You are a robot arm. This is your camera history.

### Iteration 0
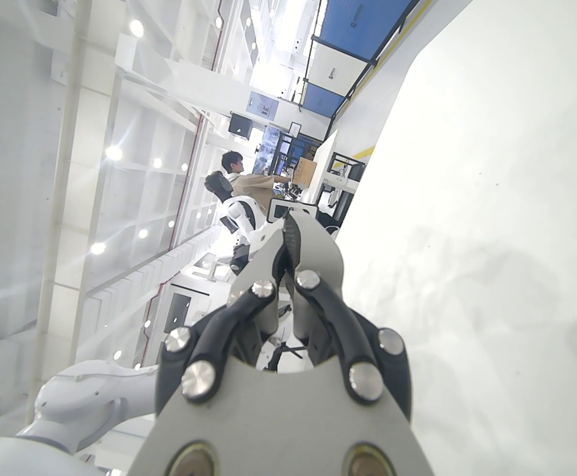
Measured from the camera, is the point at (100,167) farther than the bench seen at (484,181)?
Yep.
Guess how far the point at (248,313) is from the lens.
8 centimetres.

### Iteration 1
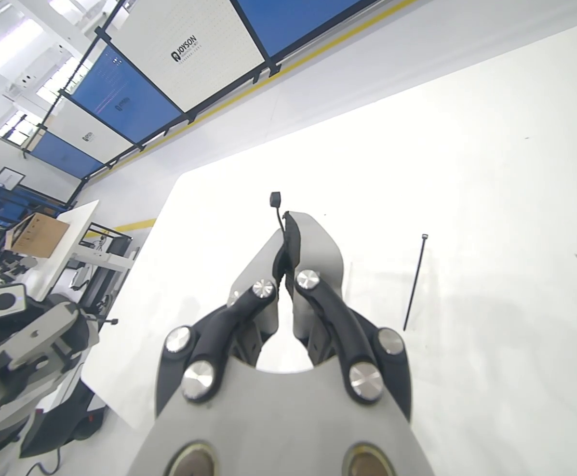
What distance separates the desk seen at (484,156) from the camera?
24 centimetres.

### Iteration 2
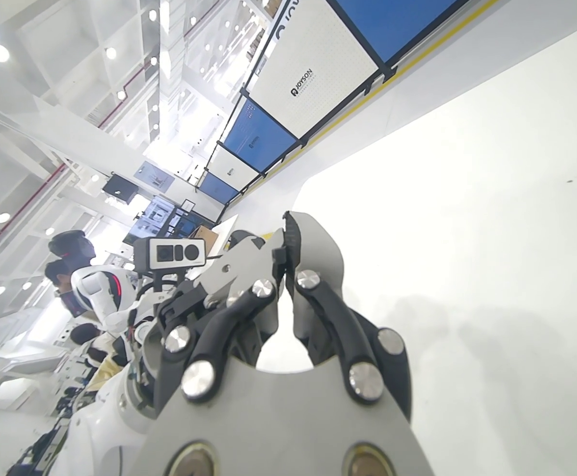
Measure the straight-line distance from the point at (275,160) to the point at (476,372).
326 centimetres.
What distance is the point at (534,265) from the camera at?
18 centimetres.

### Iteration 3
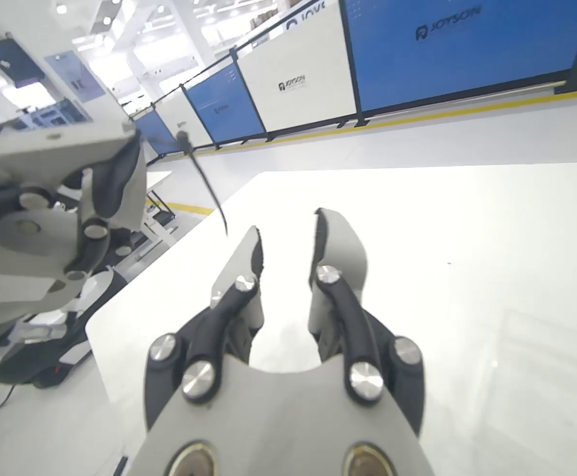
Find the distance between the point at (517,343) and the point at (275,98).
260 centimetres.
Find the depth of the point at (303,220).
42 centimetres.
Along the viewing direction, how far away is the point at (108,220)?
11 centimetres.
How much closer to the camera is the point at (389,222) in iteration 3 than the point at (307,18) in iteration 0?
387 centimetres.
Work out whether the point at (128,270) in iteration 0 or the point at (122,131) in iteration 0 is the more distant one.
The point at (128,270) in iteration 0.
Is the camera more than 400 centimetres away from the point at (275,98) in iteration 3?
Nope.
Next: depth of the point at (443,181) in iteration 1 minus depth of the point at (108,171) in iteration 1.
-311 centimetres.
